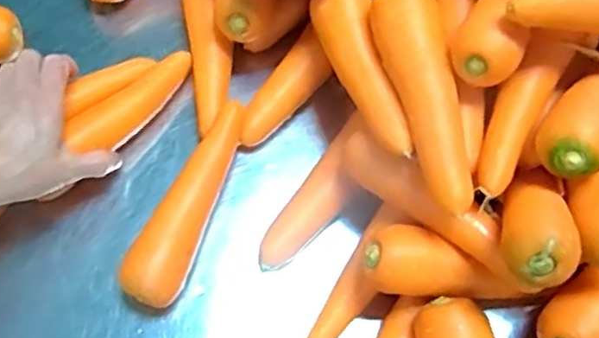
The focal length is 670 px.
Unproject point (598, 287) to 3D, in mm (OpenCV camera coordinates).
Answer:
(200, 80, 460)

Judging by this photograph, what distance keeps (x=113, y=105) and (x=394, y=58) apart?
9.35 inches

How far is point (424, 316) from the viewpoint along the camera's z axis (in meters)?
0.45

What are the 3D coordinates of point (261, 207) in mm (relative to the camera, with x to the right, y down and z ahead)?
(-33, 33, 560)

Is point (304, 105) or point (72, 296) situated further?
point (304, 105)

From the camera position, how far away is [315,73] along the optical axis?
1.869 feet

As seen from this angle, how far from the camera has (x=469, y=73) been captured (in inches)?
17.62

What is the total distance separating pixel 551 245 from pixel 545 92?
0.417 ft

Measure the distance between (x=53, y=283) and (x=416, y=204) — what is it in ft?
0.95

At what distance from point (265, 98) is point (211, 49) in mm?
63

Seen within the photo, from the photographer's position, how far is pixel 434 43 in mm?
462

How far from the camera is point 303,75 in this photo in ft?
1.87

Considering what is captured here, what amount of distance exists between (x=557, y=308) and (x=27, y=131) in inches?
15.35

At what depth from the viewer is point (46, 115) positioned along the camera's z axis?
0.48 m

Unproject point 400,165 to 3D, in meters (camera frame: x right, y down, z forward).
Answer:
(0.069, -0.002, 0.472)

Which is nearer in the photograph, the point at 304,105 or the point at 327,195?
the point at 327,195

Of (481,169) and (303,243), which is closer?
(481,169)

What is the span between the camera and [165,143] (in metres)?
0.57

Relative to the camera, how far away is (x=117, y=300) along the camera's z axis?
511mm

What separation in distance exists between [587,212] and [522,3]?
13.3cm

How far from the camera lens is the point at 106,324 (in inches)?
19.77

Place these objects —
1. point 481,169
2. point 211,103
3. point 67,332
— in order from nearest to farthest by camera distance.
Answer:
point 481,169
point 67,332
point 211,103

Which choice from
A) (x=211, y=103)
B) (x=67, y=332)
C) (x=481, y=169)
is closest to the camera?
(x=481, y=169)
